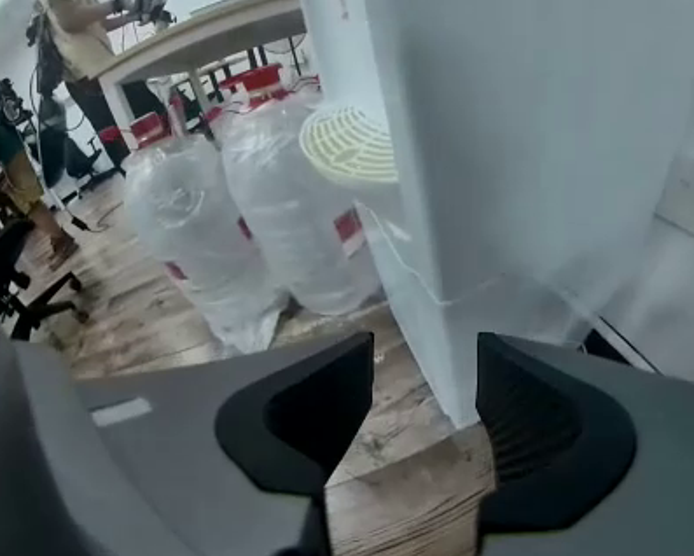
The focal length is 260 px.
> Am I right that the spot at (247, 135) is closer to the camera than the spot at (221, 35), or not? Reply YES or NO.
YES
> How far from the camera would you say the spot at (455, 430) is in inches?
14.5
> How far does the spot at (614, 259) lie from the point of view of this shot in inches?
6.8
> What's the distance from my viewpoint to the spot at (432, 4) in inches?
1.7
> How far does the camera sit from the spot at (406, 14) in inches?
1.8
> How far does the camera sit from the spot at (360, 376) in inches?
3.8
> How much is the distance from the spot at (614, 259) to the spot at (406, 14) in inches?
11.0
